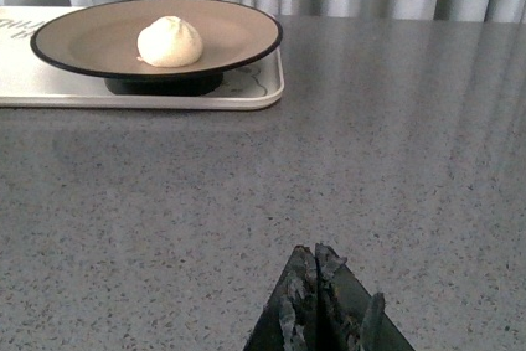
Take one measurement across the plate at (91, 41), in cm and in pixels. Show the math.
Real size: about 21.6 cm
Edge pixels: (32, 49), (280, 31)
Size in the image = sqrt((280 - 32)^2 + (49 - 31)^2) = 249 px
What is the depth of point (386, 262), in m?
0.28
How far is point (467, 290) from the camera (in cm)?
25.8
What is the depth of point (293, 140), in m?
0.39
